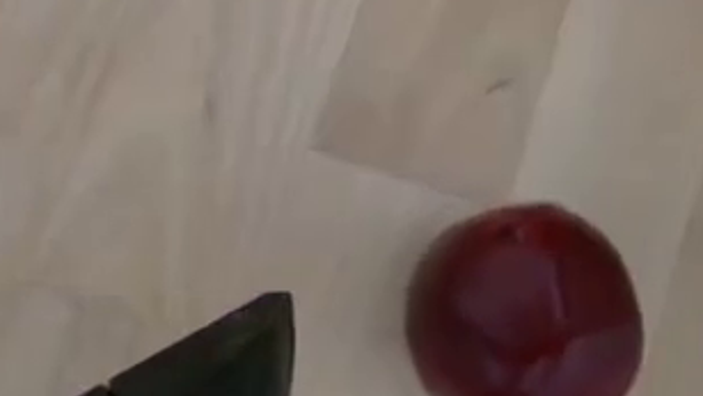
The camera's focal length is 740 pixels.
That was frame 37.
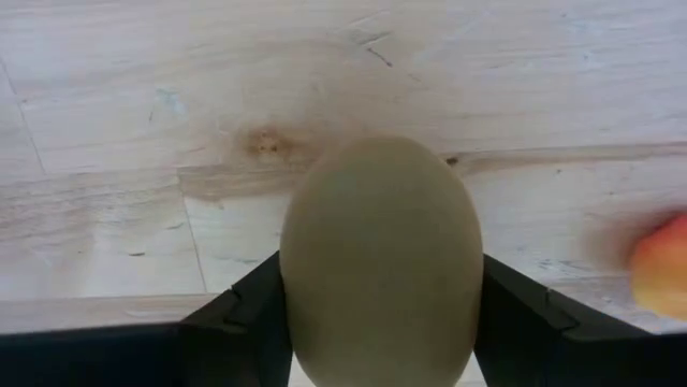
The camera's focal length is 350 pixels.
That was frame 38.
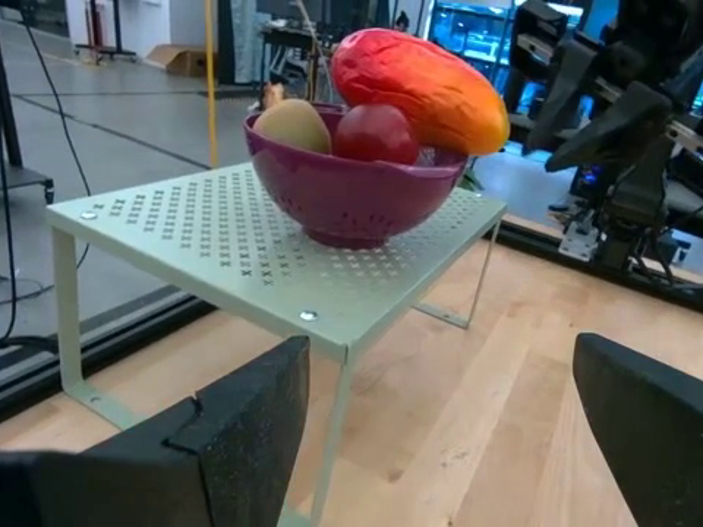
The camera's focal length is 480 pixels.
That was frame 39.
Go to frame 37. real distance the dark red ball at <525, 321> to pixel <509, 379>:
1.1 cm
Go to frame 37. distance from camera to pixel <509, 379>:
13.6 cm
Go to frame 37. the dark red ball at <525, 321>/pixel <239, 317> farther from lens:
The dark red ball at <525, 321>
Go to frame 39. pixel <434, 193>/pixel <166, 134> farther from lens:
Pixel <166, 134>
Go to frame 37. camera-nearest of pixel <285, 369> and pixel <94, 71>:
Pixel <285, 369>
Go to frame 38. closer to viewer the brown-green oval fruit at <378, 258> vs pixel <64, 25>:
The brown-green oval fruit at <378, 258>
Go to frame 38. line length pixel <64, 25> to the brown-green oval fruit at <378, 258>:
10.5 cm
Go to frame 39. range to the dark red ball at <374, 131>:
25.8 cm
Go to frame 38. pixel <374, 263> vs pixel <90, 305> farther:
Pixel <90, 305>
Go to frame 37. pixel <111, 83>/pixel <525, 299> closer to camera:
Pixel <525, 299>
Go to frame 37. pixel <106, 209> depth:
17.0 cm
